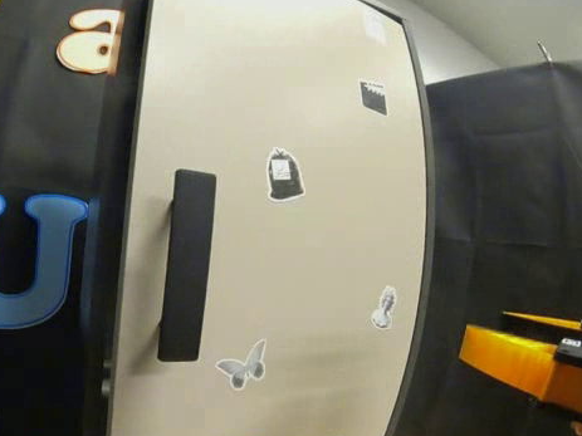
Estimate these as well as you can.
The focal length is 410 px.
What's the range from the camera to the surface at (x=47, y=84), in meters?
0.691 m
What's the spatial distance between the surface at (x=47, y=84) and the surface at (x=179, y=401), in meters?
0.762 m
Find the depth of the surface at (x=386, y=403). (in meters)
0.448 m
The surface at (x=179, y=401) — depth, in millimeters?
285 mm
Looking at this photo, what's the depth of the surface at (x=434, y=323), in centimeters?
125.2 cm
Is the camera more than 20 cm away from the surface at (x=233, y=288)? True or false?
true
